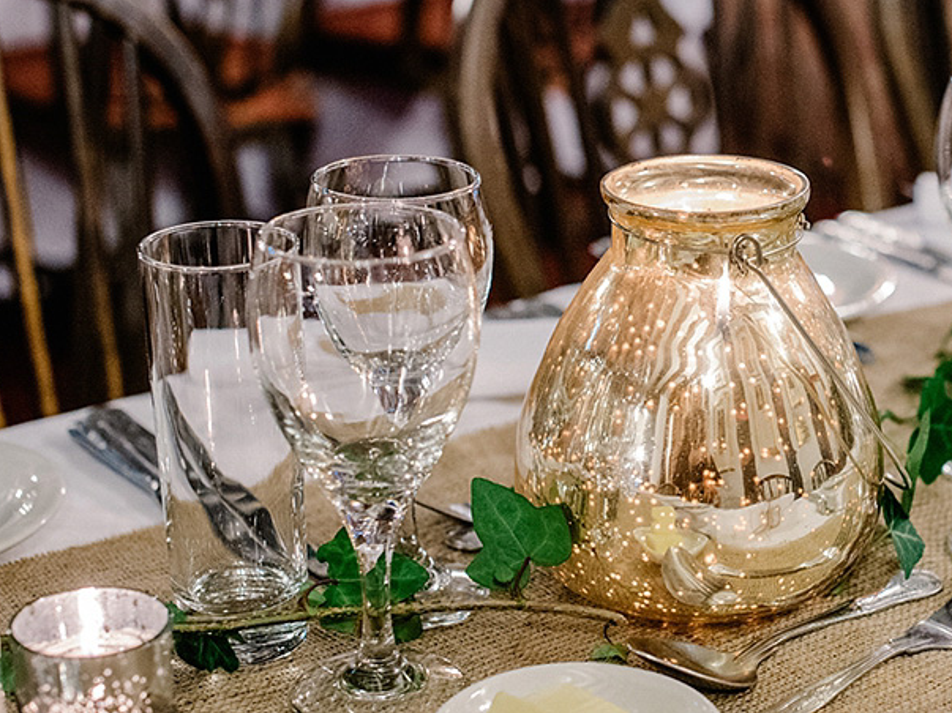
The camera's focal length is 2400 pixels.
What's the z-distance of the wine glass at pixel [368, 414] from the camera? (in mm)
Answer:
The depth is 769 mm.
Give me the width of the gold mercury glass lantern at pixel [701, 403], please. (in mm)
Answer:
My estimate is 160 mm.
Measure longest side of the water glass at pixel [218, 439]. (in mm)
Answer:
Around 153 mm, longest side.
